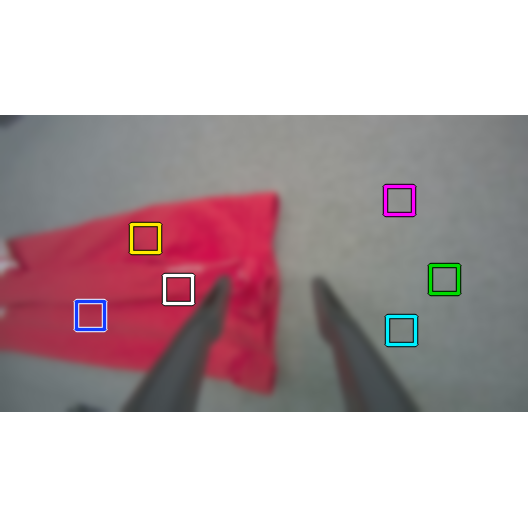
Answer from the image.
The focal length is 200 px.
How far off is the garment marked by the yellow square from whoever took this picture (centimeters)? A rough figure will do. 16 centimetres
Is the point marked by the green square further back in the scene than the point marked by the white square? nope
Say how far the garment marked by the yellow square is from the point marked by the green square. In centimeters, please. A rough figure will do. 20 centimetres
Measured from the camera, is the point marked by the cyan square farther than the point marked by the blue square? nope
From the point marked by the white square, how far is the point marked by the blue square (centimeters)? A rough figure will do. 10 centimetres
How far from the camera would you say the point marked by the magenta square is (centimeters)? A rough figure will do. 13 centimetres
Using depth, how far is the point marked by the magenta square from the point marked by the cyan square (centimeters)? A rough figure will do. 8 centimetres
